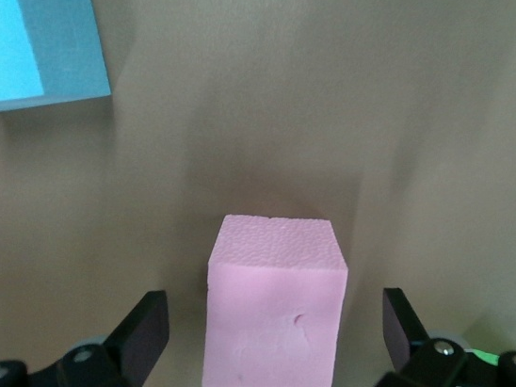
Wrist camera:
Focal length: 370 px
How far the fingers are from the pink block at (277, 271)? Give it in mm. 21 mm
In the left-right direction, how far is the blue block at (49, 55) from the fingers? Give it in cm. Left: 8.7 cm
